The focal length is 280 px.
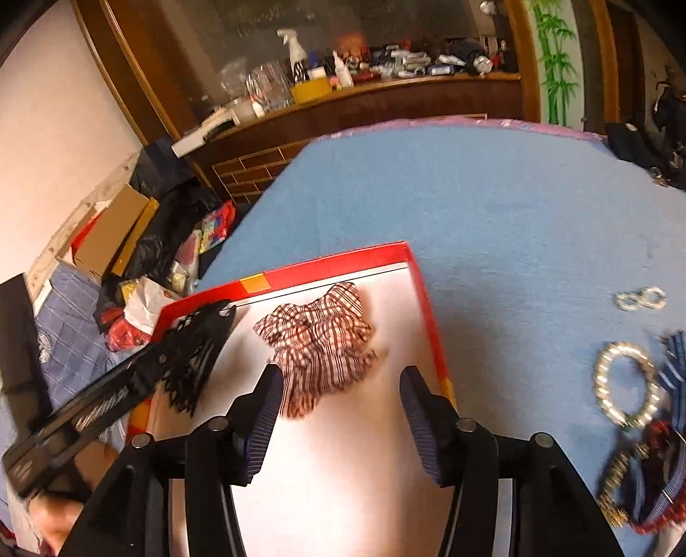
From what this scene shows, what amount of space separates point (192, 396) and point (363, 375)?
141 mm

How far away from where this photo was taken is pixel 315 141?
56.7 cm

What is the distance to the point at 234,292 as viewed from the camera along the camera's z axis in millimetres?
251

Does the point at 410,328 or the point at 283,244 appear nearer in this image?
the point at 410,328

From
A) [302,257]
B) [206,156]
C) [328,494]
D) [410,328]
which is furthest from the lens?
[206,156]

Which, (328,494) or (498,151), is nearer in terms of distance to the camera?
(328,494)

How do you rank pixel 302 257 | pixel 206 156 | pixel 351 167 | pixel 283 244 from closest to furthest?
1. pixel 302 257
2. pixel 283 244
3. pixel 351 167
4. pixel 206 156

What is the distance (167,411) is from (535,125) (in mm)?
724

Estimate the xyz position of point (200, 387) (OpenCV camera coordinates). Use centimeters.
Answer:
(-12.1, 9.0, 19.7)

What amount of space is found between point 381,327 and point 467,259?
0.336 feet

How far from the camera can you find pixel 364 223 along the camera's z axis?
30.2 cm

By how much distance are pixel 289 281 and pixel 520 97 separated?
2.306ft

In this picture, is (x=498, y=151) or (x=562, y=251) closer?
(x=562, y=251)

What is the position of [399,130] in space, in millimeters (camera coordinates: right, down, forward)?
(108, -288, 472)

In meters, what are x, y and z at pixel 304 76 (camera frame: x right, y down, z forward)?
(-0.116, -0.630, 0.680)

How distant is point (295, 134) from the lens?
733 mm

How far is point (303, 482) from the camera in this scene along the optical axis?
137 mm

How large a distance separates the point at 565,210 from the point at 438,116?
18.78 inches

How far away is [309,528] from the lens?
115 mm

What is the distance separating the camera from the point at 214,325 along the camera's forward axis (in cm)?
22.0

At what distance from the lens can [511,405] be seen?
137 mm

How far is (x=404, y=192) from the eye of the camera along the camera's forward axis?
1.052ft

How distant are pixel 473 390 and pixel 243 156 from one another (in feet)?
3.21
